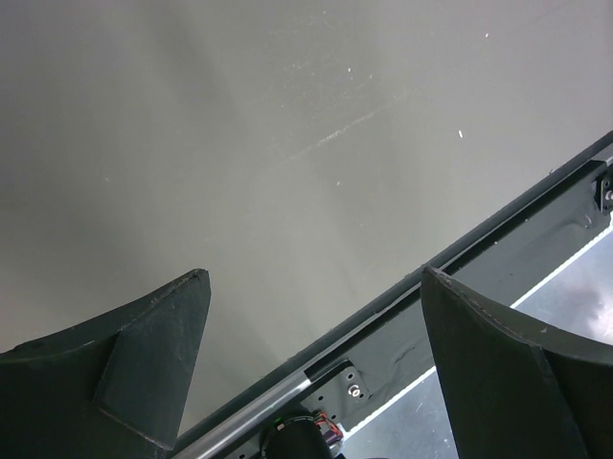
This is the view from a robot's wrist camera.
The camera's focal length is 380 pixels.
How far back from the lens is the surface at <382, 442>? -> Depth: 50.3 cm.
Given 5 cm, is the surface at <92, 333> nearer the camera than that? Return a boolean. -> false
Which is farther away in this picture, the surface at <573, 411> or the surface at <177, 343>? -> The surface at <177, 343> is the farther one.
